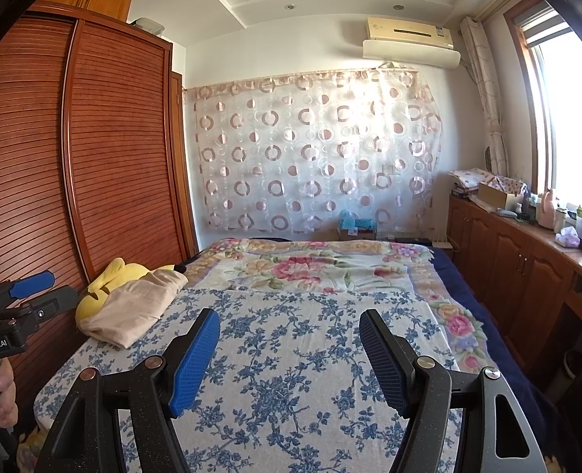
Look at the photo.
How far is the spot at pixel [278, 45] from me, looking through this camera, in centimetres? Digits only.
180.9

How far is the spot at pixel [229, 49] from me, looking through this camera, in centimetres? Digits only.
186.0

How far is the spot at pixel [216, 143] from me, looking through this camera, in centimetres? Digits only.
211.7

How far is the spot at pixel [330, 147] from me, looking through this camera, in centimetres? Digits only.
201.2

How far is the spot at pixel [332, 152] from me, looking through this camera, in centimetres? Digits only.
202.0

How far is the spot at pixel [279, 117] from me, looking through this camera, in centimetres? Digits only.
199.4

